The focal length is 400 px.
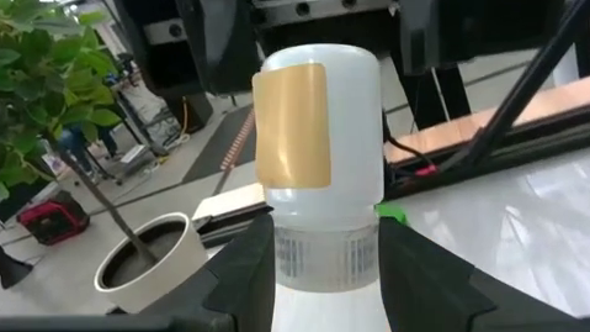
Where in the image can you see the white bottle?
(317,161)

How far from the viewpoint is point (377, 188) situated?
4.34 inches

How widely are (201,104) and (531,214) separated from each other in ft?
13.847

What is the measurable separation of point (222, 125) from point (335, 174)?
13.579ft

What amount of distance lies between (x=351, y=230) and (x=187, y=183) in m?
3.251

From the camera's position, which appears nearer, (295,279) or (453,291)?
(453,291)

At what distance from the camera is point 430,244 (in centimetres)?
8.6

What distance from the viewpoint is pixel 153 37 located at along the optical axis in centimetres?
18.4

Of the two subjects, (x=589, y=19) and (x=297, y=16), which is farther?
(x=589, y=19)

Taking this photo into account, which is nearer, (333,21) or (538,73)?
(333,21)

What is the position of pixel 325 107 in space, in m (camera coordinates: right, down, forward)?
(0.008, -0.015, 0.101)

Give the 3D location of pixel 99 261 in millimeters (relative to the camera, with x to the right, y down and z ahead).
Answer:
(-1424, 689, 2869)

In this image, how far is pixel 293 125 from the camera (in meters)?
0.102

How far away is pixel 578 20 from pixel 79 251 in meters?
3.517

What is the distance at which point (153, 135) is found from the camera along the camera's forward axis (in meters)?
4.461

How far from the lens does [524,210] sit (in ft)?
1.536

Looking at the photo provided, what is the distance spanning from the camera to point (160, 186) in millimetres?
3451

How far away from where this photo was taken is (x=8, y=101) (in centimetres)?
34.2
